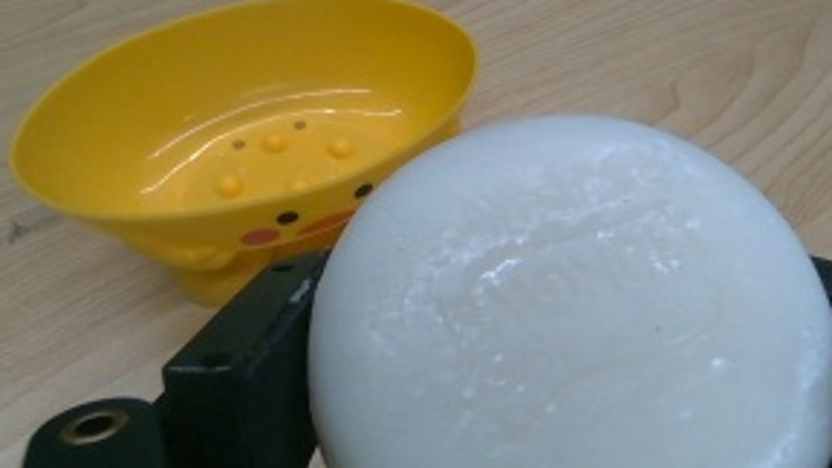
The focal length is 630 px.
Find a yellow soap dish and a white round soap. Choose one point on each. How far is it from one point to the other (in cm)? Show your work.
Yellow soap dish: at (247, 131), depth ≈ 20.1 cm
White round soap: at (573, 353), depth ≈ 7.1 cm
Offset across the image ≈ 10.1 cm
Depth offset = 20.1 - 7.1 = 13.0 cm
Total distance = √(offset across the image² + depth offset²) = √(10.1² + 13.0²) = 16.5 cm
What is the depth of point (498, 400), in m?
0.069
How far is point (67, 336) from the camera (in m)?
0.186
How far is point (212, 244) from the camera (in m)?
0.164
